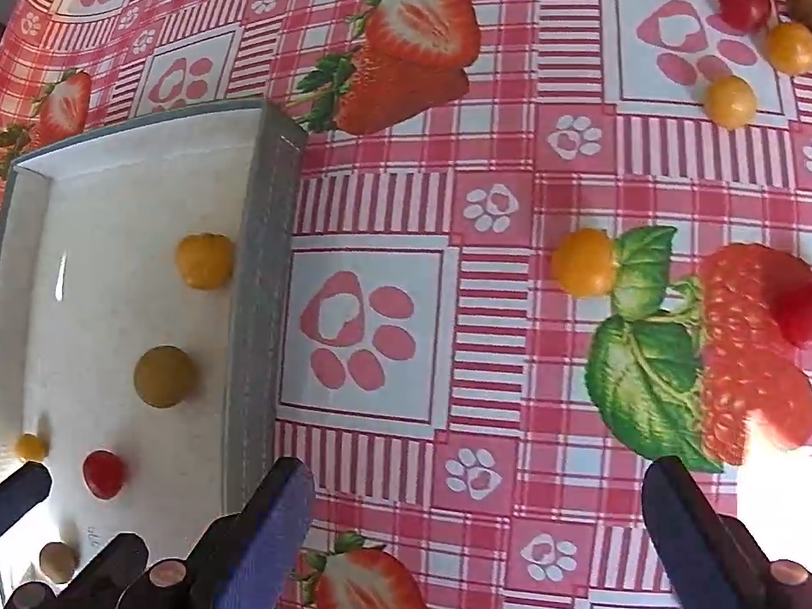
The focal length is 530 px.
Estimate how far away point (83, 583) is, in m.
0.070
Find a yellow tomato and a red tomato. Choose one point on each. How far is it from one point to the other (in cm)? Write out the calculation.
Yellow tomato: at (582, 263), depth: about 16.0 cm
Red tomato: at (745, 7), depth: about 15.6 cm
Offset in the image plane: about 12.4 cm
Depth offset = 16.0 - 15.6 = 0.4 cm
Straight-line distance = sqrt(offset in the image plane^2 + depth offset^2) = sqrt(12.4^2 + 0.4^2) = 12.4 cm
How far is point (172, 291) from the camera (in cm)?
20.9
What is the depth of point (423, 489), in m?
0.181
